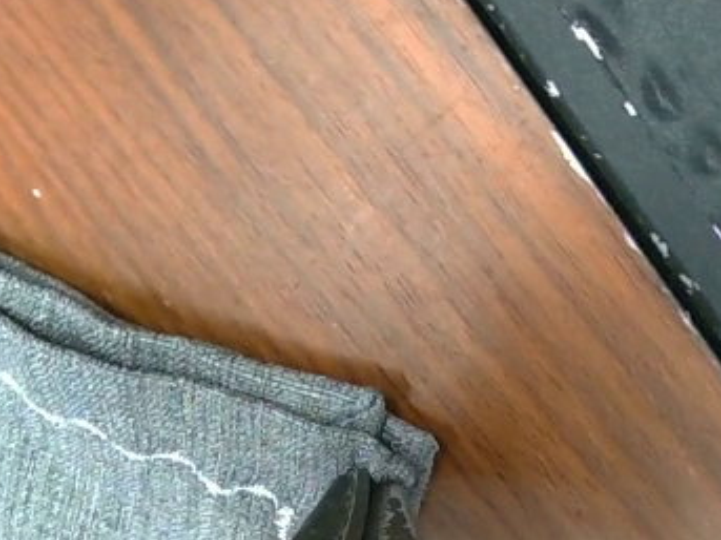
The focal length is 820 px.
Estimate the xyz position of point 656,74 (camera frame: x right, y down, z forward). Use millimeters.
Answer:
(48, -31, 133)

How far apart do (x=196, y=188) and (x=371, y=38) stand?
0.142 feet

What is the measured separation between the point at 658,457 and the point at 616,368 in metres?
0.018

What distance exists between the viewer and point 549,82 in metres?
0.140

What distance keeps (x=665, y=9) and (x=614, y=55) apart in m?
0.010

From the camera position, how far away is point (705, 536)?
14.1cm

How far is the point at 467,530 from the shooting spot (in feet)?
0.505

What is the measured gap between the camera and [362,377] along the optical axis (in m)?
0.156

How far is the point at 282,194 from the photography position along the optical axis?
15.7 cm

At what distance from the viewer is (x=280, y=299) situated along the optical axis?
159 millimetres

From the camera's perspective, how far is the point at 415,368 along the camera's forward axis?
0.153 meters

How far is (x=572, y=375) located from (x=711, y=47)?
0.058 metres

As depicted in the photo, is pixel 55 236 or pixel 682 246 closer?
pixel 682 246

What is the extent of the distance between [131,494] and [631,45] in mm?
121

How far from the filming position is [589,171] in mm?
140

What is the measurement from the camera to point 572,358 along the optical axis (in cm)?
14.4

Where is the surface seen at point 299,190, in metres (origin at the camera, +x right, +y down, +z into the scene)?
(-0.011, -0.014, 0.156)

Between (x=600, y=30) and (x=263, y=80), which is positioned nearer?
(x=600, y=30)

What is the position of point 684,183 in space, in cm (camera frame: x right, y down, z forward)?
(5.4, -1.4, 13.4)

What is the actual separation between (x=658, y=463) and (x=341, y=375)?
2.41 inches
